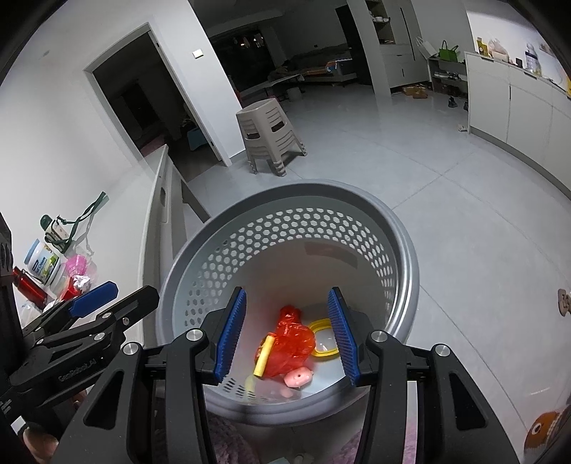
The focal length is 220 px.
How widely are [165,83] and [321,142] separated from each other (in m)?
4.601

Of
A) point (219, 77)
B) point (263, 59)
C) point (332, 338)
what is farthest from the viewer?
point (263, 59)

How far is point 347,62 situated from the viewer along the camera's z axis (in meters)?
3.009

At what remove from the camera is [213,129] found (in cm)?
197.3

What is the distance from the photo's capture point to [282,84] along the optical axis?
4115 mm

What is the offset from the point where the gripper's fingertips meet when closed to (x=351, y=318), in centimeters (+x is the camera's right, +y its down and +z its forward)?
(2.8, -0.3, -3.6)

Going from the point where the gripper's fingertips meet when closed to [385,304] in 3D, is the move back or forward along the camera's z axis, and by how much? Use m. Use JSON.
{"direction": "forward", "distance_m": 0.084}

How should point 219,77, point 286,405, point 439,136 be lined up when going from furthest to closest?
point 219,77
point 439,136
point 286,405

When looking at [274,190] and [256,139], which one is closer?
[274,190]

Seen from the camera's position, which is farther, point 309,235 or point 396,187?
point 396,187

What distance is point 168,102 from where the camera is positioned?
386.3cm

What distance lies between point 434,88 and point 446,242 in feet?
10.717

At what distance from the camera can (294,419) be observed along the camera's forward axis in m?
0.102

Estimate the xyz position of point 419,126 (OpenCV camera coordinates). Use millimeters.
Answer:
(1330, -1174, 1662)

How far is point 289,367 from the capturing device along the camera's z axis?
32.5 cm

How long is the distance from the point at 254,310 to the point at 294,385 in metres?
0.151

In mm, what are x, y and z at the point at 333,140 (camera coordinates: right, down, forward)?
(441, -978, 1893)

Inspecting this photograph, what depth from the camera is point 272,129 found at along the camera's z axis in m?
1.514

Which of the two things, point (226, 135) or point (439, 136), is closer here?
point (439, 136)

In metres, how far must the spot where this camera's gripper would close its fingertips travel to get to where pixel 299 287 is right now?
0.264

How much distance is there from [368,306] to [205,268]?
0.743 ft

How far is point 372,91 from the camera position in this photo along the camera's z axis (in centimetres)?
278.6

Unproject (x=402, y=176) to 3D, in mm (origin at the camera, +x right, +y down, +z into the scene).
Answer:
(776, -454, 1279)

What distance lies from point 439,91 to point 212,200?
12.256ft

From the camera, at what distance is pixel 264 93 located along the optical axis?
13.904 feet

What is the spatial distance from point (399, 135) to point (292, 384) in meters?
2.072

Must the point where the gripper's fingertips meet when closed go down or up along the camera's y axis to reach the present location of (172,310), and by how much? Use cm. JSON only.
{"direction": "down", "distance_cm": 3.8}
